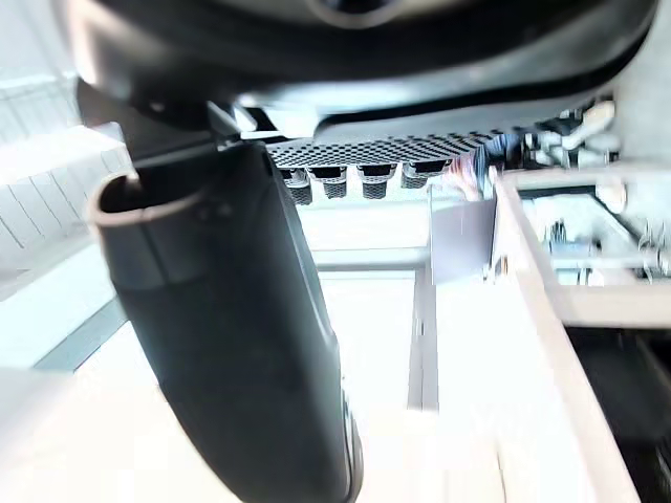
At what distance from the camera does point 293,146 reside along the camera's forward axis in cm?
7.8

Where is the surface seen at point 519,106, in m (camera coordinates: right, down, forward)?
(0.027, -0.023, 0.048)

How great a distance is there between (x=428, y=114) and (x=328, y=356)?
0.171 ft

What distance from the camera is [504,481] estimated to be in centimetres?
81.6

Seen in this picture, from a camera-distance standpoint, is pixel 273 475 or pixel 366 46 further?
pixel 273 475

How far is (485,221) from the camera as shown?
1.13 meters

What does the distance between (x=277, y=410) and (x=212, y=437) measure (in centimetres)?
1.6

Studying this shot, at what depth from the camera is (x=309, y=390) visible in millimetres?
62

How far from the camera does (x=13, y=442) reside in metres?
1.18

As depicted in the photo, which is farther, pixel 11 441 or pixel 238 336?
pixel 11 441

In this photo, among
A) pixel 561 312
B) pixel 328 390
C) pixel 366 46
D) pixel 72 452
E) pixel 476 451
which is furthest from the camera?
pixel 72 452

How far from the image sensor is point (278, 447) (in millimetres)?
70

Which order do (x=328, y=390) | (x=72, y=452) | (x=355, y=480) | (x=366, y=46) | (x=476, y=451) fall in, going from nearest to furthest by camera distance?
1. (x=366, y=46)
2. (x=328, y=390)
3. (x=355, y=480)
4. (x=476, y=451)
5. (x=72, y=452)

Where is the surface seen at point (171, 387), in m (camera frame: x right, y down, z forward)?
(-0.031, 0.024, 0.058)

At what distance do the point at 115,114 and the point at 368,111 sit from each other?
0.135 feet

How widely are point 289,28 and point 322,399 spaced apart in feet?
0.21

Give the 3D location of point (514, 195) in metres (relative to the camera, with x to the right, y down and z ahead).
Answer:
(0.572, -0.205, 1.060)

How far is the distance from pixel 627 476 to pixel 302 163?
0.47 m

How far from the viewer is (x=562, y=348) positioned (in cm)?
47.7

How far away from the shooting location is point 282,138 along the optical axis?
0.07 meters

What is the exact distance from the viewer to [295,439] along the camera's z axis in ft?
0.22

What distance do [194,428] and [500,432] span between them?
1.01m

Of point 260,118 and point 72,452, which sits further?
point 72,452
